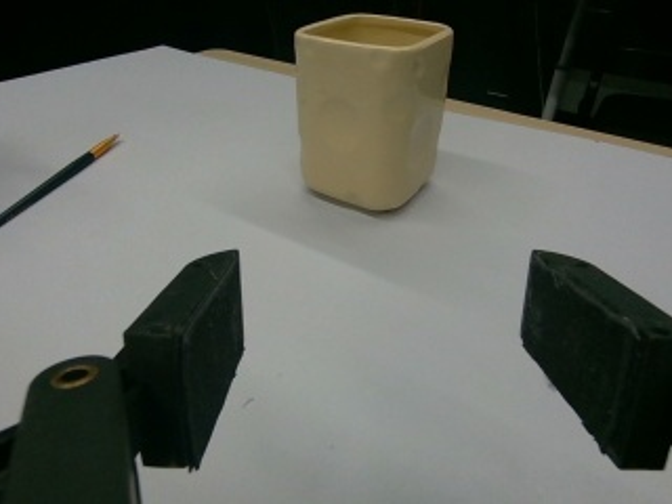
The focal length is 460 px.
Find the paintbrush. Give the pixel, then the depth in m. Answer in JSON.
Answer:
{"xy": [47, 185], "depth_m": 0.342}

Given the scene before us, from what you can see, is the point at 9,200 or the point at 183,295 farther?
the point at 9,200

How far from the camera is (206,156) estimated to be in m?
0.391

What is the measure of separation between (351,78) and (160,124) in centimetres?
25.6

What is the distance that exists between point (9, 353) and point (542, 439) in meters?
0.245

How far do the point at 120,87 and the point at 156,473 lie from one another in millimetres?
487

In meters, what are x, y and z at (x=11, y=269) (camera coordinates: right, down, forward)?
(-0.190, 0.011, 0.270)

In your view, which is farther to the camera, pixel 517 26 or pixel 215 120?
pixel 517 26

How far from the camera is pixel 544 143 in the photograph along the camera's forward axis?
0.414 m

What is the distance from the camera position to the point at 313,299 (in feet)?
0.824

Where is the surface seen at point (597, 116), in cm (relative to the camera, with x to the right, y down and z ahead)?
(61.7, -32.0, 105.9)

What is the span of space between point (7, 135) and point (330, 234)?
0.335 meters

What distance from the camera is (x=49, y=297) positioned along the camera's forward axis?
251 millimetres

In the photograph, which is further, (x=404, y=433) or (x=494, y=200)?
(x=494, y=200)

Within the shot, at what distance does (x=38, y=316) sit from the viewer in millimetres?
240

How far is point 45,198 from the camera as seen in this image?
0.334m

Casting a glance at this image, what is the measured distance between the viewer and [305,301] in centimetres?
24.9

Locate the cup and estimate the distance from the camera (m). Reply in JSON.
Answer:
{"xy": [372, 103], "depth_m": 0.266}

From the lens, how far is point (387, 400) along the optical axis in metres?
0.199
